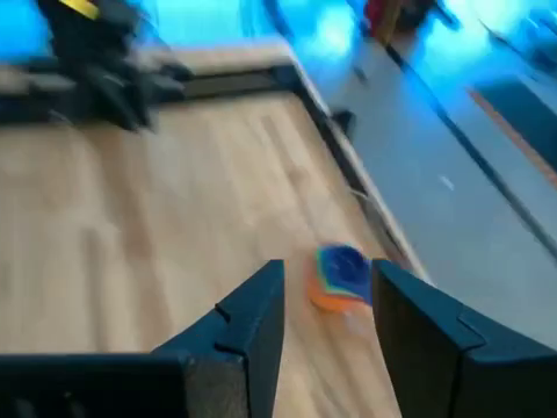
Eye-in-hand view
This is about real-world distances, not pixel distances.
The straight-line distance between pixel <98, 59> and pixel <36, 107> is 23cm.
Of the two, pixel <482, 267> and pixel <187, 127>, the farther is pixel <482, 267>.
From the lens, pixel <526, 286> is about 165cm away.
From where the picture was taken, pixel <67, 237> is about 51cm away.
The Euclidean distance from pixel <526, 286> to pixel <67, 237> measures 184cm.
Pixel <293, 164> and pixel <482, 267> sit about 142cm from each other.
